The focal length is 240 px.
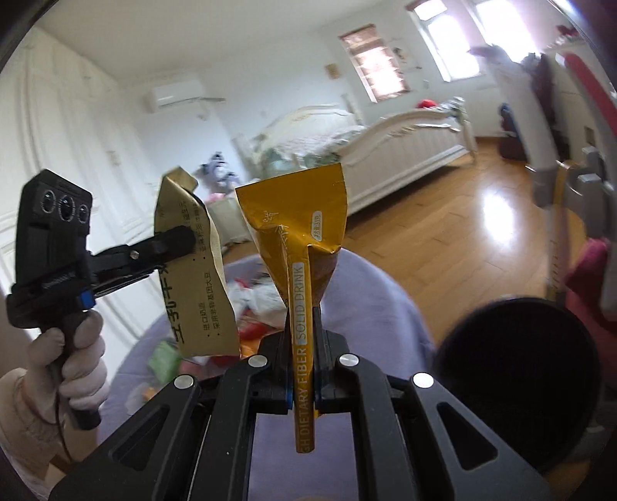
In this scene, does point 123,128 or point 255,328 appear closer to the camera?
point 255,328

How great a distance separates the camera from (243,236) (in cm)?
274.9

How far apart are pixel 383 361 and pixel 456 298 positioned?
0.805m

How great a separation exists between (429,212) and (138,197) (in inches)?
83.33

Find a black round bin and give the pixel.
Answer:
[517, 382]

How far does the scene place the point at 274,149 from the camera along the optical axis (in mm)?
3042

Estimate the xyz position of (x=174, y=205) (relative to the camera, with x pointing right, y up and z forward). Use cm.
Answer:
(-8.0, 3.2, 13.0)

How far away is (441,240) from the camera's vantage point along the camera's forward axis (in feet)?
3.682

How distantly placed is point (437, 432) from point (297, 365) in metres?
0.052

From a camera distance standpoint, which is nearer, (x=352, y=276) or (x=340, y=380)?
(x=340, y=380)

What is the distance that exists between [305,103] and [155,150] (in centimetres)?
228.6

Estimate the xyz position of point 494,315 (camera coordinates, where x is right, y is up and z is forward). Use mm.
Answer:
(277, -83, 253)

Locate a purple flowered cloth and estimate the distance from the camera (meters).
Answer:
(370, 293), 0.261 meters

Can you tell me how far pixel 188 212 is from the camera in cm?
13.2

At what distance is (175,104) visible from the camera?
2.281m

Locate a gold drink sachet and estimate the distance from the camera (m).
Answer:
(297, 239), 0.102 m

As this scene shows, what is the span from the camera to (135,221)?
4.184 feet

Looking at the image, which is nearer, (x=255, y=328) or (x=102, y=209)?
(x=255, y=328)

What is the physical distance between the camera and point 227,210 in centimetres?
261.4

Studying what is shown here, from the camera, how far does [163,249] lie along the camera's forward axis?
0.124 m
